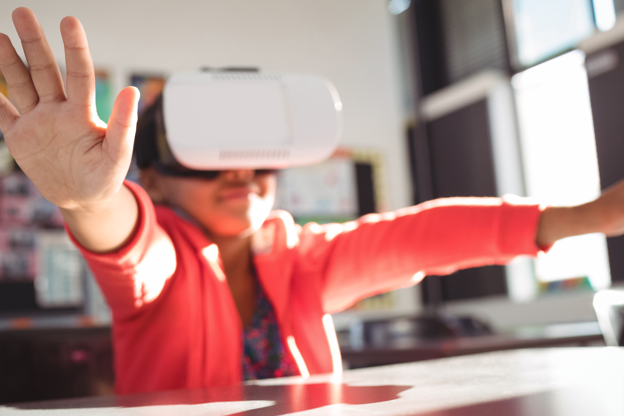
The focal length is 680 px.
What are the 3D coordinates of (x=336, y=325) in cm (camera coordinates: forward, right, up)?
(415, 14, -71)

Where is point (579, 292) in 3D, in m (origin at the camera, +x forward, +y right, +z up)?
(3.69, 1.43, -0.45)

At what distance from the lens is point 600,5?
3673 millimetres

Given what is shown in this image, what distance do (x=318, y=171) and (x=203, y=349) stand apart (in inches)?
133

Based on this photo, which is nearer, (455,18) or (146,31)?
(146,31)

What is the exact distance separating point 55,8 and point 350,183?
113 inches

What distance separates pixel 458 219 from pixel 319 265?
0.74ft

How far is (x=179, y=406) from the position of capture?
46 centimetres

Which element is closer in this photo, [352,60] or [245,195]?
[245,195]

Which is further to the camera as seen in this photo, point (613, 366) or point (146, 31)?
point (146, 31)

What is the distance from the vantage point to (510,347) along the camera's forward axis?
5.66 ft

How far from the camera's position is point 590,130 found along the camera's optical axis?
362 centimetres

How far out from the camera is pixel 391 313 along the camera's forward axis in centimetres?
434

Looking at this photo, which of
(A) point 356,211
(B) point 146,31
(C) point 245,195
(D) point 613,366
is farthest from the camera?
(A) point 356,211

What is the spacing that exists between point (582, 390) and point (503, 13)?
4.17 m

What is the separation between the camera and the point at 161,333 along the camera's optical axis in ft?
2.95

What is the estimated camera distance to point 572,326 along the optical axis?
8.72 ft

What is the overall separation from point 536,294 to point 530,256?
3303 millimetres

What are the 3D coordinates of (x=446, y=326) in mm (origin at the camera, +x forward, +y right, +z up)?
(2617, 510, -449)

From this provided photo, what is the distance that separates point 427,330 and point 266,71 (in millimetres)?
2169

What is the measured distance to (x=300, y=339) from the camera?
39.5 inches

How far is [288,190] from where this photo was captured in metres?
4.15

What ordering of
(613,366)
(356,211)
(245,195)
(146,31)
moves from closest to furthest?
(613,366), (245,195), (146,31), (356,211)
